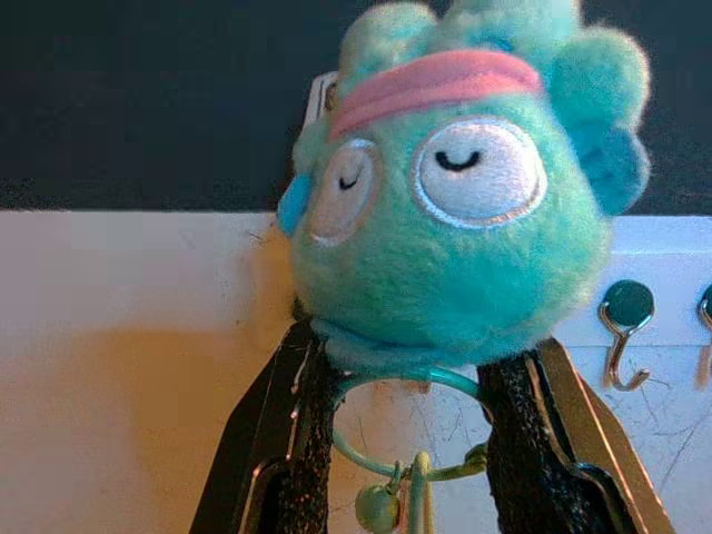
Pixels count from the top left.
Question: Point (332, 397) to point (365, 282), how far in metres? Number only.
Answer: 0.028

Question: Point (616, 378) to the plush keychain @ (456, 213), how far in metres? Number only.
Answer: 0.119

Question: Point (515, 398) to point (587, 289), how far in metres? Number only.
Answer: 0.022

